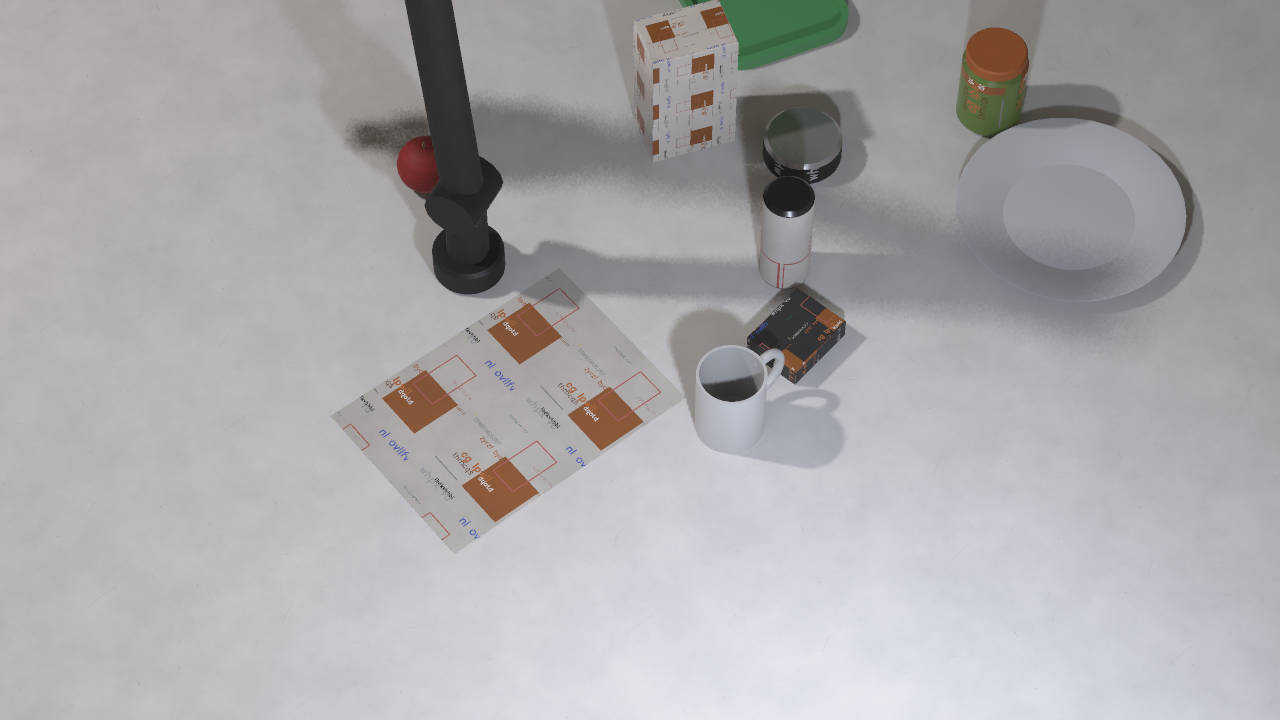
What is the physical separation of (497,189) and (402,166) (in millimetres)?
168

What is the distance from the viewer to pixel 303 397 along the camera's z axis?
3240mm

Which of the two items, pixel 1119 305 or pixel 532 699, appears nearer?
pixel 532 699

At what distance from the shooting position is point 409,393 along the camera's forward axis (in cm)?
324.2

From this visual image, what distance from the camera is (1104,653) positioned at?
307.2 centimetres

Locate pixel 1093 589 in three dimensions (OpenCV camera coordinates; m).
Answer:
(0.447, 0.226, 3.112)

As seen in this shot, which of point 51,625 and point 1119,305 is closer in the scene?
point 51,625

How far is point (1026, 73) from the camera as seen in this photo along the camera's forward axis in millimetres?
3366

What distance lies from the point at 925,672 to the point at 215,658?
690mm

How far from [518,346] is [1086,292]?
595mm

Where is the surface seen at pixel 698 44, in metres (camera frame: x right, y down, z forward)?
(0.061, -0.328, 3.287)

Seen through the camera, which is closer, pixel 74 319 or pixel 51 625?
pixel 51 625

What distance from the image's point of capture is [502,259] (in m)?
3.301

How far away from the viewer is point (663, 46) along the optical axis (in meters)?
3.285

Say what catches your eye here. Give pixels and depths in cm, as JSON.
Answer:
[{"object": "can", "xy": [802, 144], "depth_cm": 337.9}, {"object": "jar", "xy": [992, 81], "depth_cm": 335.3}]

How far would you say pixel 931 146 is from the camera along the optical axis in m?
3.422

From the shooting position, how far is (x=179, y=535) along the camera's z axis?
123.93 inches

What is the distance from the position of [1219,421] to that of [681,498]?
55.8 cm
